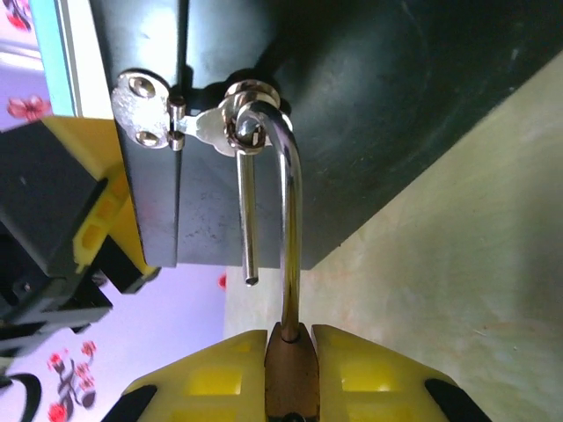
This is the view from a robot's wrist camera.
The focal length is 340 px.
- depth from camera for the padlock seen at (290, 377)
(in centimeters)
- Close to 7 centimeters.
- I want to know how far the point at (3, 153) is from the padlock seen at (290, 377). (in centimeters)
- My estimate is 13 centimeters.
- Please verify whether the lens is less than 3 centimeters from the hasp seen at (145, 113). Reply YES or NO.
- NO
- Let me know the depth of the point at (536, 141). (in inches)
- It's 3 inches away.
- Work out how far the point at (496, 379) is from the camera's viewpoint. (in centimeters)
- 7 centimeters or so.
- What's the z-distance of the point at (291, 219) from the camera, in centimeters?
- Looks like 7 centimeters.
